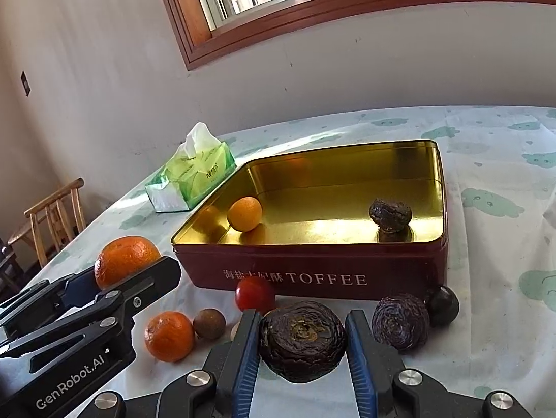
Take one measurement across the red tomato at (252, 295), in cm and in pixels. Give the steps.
True span: about 3.1 cm
Opposite edges: (234, 298), (275, 293)
Apparent span = sqrt((275 - 234)^2 + (298 - 293)^2) = 41 px
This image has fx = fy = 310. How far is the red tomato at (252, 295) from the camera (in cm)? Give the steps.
Depth = focal length * true span / apparent span = 310 * 3.1 / 41 = 23.4 cm
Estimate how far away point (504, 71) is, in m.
0.50
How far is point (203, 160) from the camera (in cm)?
46.3
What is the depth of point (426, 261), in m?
0.19
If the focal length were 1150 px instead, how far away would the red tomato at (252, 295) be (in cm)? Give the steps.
Depth = focal length * true span / apparent span = 1150 * 3.1 / 41 = 87.0 cm
